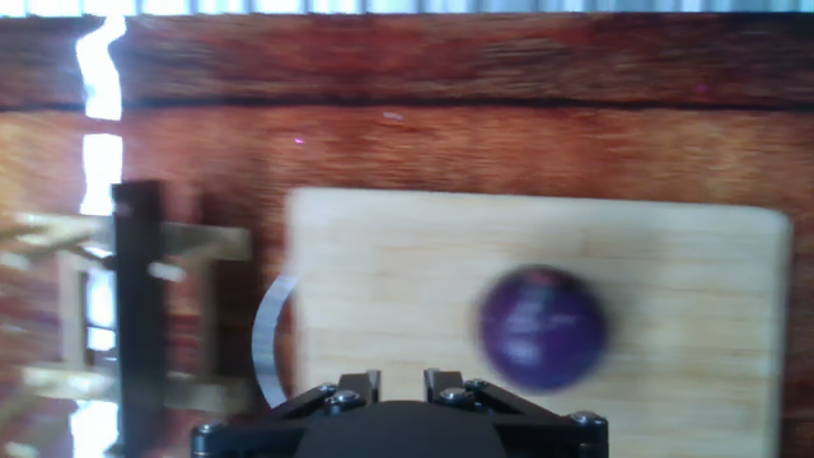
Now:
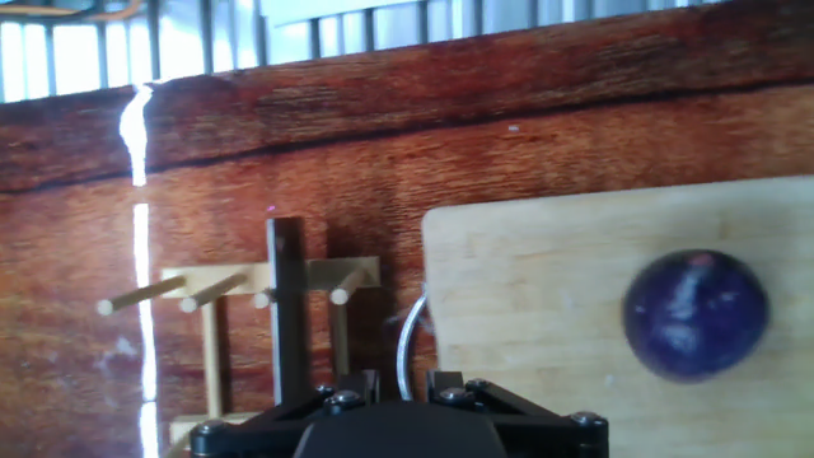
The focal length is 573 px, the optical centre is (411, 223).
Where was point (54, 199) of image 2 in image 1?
out of view
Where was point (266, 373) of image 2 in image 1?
hidden
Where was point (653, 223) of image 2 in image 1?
[515, 231]
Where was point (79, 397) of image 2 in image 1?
out of view
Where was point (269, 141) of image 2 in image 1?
[138, 94]
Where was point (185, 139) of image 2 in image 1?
[51, 81]
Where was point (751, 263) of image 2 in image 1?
[605, 283]
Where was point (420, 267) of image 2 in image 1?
[282, 246]
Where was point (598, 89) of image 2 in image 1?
[484, 87]
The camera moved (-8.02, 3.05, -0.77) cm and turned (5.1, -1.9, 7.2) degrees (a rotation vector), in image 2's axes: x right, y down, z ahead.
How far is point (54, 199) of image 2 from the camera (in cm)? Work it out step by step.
In image 1: out of view, so can't triangulate
Depth by eye ≈ 43.4 cm
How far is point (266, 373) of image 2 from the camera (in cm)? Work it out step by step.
In image 1: hidden, so can't triangulate
Depth by eye ≈ 43.2 cm
